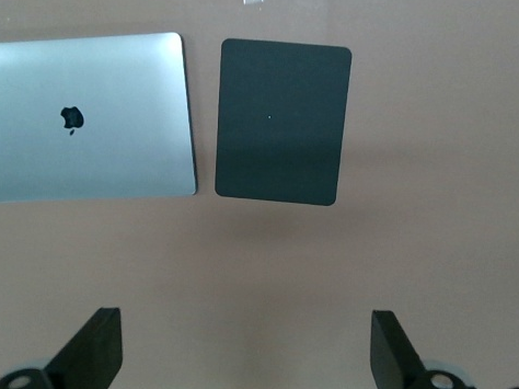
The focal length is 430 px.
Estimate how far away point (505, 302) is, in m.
0.59
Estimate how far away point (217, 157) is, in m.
0.56
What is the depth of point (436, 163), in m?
0.55
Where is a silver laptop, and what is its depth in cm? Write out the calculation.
Pixel: (84, 116)
Endpoints: (68, 40), (78, 197)
Span in the image = √((78 - 68)² + (197 - 40)²) = 157 px
True span ≈ 20.7 cm
Depth = focal length · true span / span in the image = 430 · 20.7 / 157 = 56.7 cm
